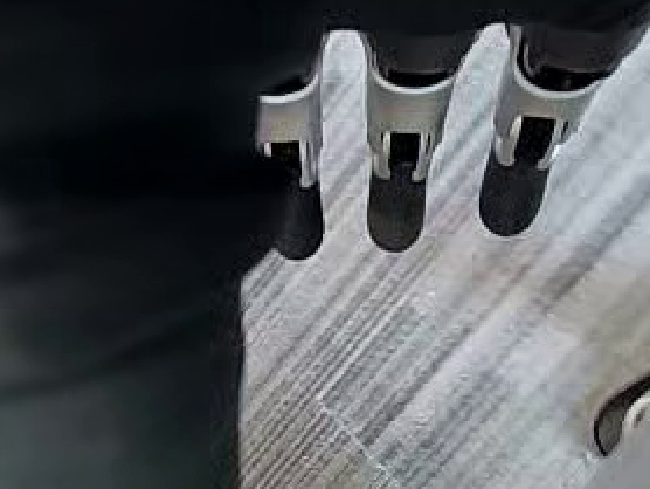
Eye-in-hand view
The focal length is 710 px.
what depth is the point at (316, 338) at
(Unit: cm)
61.2 cm

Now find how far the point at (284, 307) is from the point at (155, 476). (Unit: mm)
565 mm

